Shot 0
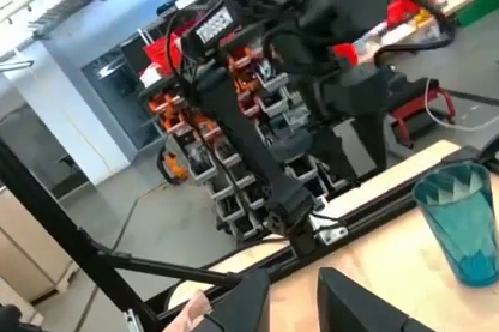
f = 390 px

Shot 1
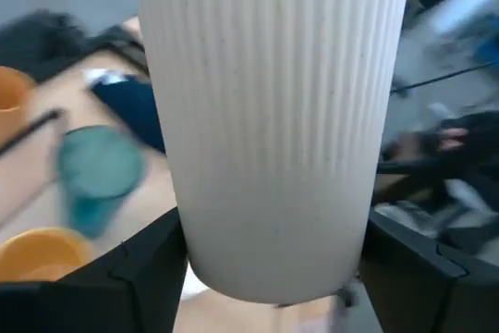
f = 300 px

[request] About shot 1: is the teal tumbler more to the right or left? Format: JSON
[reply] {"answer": "left"}
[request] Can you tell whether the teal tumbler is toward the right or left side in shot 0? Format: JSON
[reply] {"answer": "right"}
